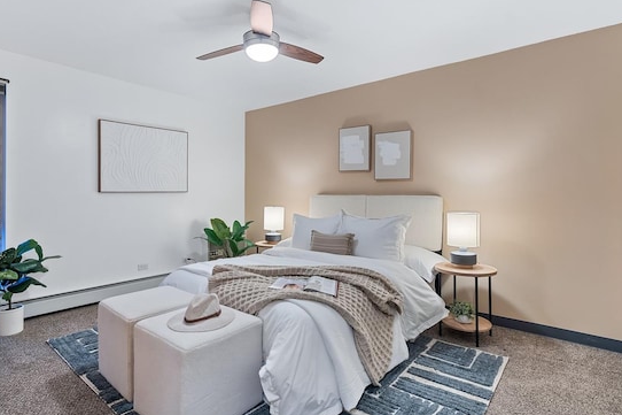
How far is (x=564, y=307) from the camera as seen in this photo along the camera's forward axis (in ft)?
9.96

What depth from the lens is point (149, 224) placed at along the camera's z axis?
4.42 m

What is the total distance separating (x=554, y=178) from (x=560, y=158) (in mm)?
180

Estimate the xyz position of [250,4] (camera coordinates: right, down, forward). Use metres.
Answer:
(-0.43, -1.46, 2.45)

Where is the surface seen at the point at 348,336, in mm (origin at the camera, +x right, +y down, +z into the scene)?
(222, 771, 2134)

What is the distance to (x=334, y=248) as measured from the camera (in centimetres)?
338

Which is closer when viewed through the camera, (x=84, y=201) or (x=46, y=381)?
(x=46, y=381)

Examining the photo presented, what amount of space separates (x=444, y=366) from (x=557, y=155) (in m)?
2.01

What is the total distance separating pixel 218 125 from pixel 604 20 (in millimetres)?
4409

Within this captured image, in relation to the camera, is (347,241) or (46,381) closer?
(46,381)

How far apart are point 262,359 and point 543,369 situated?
200cm

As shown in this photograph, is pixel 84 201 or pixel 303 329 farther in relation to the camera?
pixel 84 201

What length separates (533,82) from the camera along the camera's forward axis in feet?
10.2

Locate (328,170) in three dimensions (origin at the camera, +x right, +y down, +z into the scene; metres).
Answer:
(0.23, -0.49, 4.56)

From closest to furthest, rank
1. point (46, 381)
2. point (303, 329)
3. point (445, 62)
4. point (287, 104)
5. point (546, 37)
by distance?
point (303, 329) < point (46, 381) < point (546, 37) < point (445, 62) < point (287, 104)

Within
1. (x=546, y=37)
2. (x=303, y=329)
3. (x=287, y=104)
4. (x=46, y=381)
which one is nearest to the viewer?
(x=303, y=329)

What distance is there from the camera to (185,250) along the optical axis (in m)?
4.80

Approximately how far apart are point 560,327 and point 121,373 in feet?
11.2

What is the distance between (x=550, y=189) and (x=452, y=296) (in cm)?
132

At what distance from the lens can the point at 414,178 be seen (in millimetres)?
3870

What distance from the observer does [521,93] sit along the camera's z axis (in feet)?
10.4

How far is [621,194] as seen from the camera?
2.77 m

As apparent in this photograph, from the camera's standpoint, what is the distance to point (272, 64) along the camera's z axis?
3.58m
